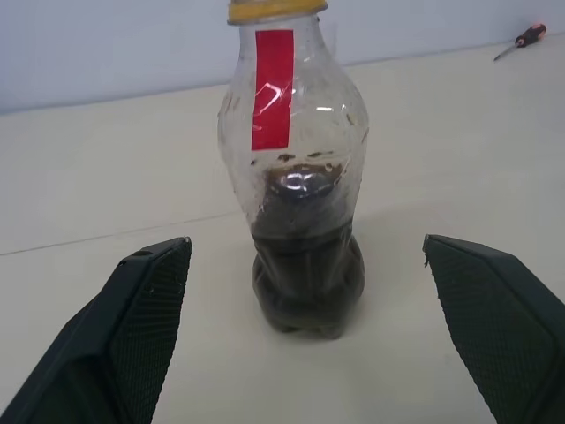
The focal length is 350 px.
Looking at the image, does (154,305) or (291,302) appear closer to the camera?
(154,305)

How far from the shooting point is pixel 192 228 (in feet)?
0.887

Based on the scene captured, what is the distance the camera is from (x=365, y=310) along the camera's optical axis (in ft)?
0.635

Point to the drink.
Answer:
(305, 265)

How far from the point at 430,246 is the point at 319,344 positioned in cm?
10.2

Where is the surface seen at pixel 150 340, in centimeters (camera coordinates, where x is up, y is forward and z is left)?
(-2.6, 7.1, 2.7)

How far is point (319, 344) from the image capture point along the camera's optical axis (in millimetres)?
180

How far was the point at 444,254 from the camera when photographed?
0.304ft

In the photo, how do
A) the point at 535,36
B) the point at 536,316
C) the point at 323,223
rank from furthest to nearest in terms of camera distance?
the point at 535,36 → the point at 323,223 → the point at 536,316

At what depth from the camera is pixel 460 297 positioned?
0.272 ft

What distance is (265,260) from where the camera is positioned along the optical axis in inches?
6.63

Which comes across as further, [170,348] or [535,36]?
[535,36]

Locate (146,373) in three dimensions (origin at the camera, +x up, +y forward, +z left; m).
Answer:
(-0.032, 0.069, 0.027)

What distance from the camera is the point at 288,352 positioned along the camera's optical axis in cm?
17.8

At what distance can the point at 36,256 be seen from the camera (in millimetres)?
263

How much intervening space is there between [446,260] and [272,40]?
3.42 inches
